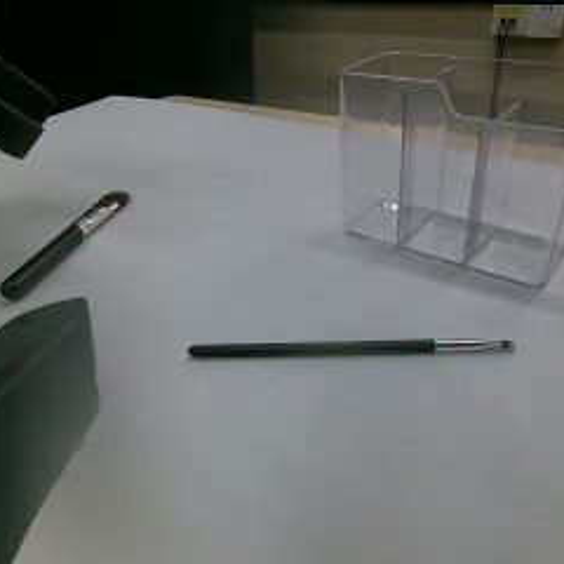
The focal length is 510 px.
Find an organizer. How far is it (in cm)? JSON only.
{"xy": [471, 132], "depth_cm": 24.6}
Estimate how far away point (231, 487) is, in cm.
18.3
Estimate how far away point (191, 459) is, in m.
0.19
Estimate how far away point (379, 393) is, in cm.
21.5
